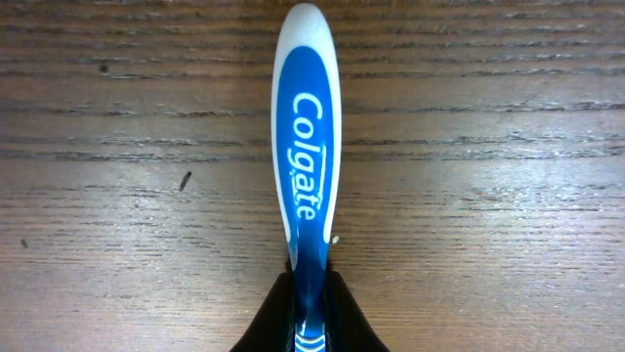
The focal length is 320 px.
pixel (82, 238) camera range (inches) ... 3
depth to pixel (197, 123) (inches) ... 3
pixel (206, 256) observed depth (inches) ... 4
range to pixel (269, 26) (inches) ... 2
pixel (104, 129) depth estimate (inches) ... 3
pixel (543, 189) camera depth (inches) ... 3
